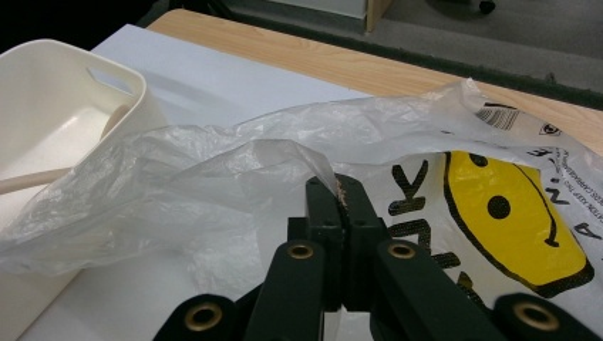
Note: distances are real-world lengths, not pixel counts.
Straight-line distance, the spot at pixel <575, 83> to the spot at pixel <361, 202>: 1.488 meters.
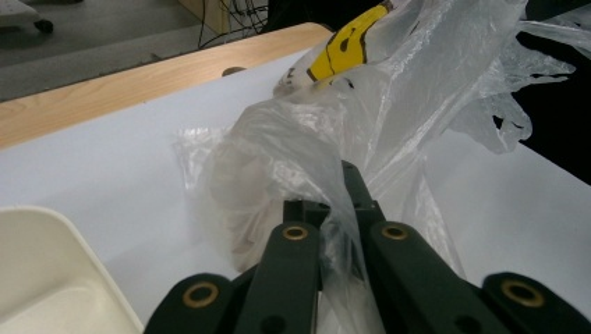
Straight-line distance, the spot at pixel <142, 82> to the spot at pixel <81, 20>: 1.490 meters.
